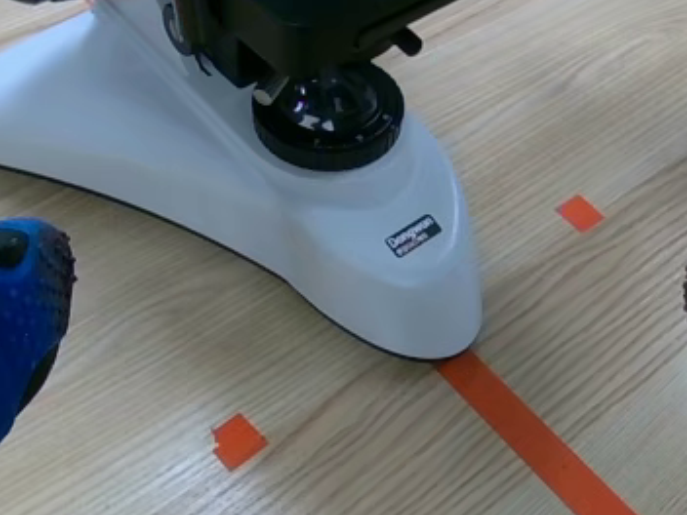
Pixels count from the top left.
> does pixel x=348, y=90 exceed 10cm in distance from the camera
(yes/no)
Yes.
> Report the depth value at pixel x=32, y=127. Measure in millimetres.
362mm.
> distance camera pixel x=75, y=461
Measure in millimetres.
306mm.
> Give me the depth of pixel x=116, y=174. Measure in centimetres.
35.5cm.
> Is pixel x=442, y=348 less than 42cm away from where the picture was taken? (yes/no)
Yes.
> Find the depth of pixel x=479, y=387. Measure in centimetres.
33.5cm.
